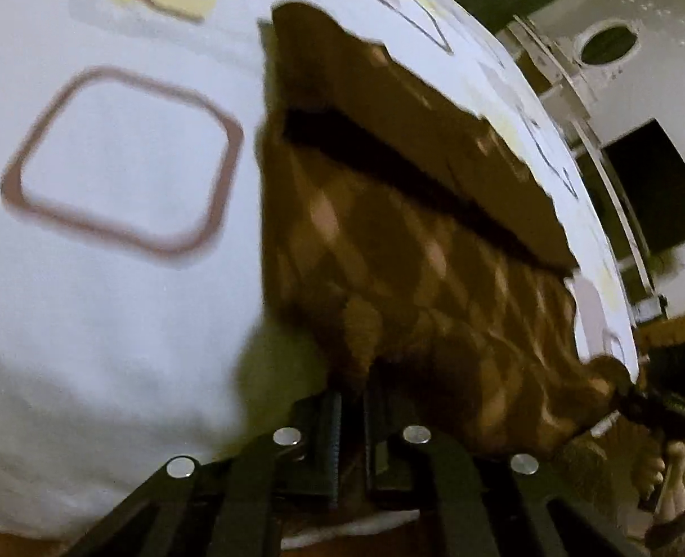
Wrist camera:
Prompt: What distance separates the spot at pixel (319,208) from the camera? A rough figure will do. Spell it out.
Response: Seventeen centimetres

Prompt: Do you have the white bed sheet in sight? Return a boolean.
Response: True

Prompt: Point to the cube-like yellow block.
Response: Can't see any cube-like yellow block

